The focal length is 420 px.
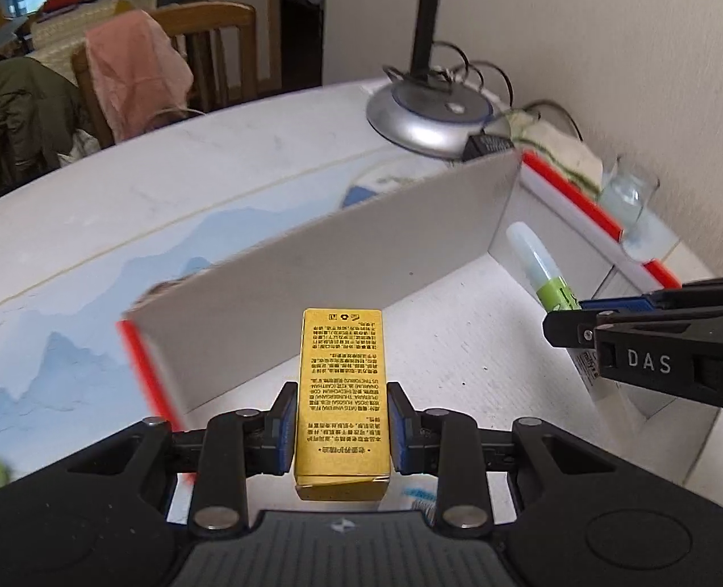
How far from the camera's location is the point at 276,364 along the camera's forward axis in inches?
10.77

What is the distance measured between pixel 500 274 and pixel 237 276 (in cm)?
22.9

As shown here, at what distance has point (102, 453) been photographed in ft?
0.244

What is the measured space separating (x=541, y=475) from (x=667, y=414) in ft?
0.989

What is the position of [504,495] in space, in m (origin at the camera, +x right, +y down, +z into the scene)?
(0.088, 0.123, 0.229)

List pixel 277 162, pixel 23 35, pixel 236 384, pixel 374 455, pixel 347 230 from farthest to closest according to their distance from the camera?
pixel 23 35 → pixel 277 162 → pixel 236 384 → pixel 347 230 → pixel 374 455

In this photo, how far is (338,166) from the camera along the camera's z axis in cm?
42.1

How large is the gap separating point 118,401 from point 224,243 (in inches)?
6.21

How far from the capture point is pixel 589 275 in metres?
0.271

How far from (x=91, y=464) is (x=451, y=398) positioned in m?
0.235

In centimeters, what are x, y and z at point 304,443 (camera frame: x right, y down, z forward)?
(-1.7, 4.7, 12.6)

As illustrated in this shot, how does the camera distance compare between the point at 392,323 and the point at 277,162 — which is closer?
the point at 392,323

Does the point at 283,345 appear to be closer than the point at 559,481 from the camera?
No

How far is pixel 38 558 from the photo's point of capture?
39 mm

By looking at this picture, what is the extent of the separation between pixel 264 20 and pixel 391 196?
78.51 inches

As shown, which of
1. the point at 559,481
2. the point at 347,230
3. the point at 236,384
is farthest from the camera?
the point at 236,384

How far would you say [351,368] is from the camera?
142 mm

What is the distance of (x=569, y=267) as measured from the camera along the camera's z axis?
286 mm

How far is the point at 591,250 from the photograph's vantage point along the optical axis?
0.263 metres

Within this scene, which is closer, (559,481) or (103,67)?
(559,481)

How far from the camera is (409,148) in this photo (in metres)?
0.451

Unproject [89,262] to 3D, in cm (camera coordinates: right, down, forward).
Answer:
(-23.8, -2.7, 31.9)
